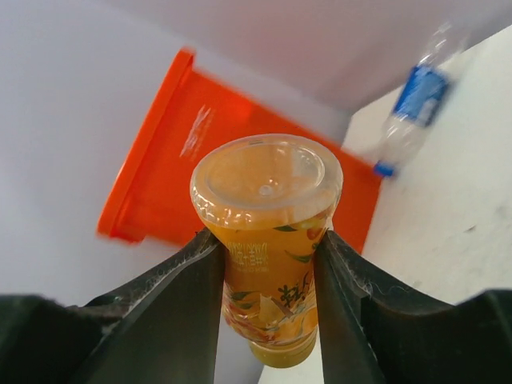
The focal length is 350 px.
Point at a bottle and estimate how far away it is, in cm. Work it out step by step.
Location: (408, 123)
Opposite edges: (382, 174), (457, 29)
Size in pixels = sqrt((457 - 382)^2 + (174 - 29)^2) = 163 px
Physical size: about 23.5 cm
Depth = focal length * physical size / size in pixels = 350 * 23.5 / 163 = 50.5 cm
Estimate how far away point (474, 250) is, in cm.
36.0
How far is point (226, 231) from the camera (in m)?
0.119
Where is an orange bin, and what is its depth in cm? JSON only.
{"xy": [203, 115], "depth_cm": 49.9}
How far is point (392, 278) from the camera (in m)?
0.089
